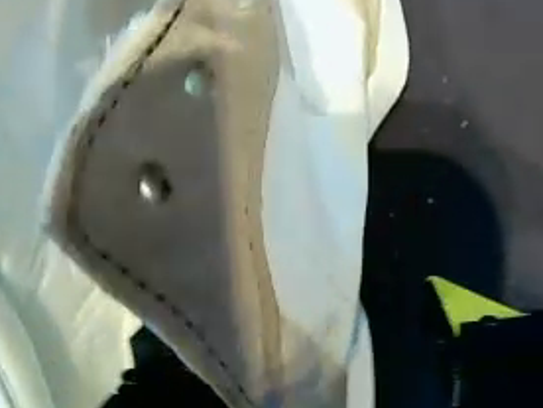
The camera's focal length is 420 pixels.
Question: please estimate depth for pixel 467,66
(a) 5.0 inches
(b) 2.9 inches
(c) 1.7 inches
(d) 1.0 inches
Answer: a

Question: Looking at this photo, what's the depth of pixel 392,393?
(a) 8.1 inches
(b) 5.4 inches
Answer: b

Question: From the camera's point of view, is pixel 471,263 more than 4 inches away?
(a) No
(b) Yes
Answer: b

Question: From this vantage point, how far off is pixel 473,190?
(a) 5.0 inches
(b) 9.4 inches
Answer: a

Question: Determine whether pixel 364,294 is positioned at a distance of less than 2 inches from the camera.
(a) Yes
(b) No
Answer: b

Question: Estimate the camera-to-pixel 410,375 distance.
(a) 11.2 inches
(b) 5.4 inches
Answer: b

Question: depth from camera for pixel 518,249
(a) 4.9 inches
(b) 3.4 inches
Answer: a

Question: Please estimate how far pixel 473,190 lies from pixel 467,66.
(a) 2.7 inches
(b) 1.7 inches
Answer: b

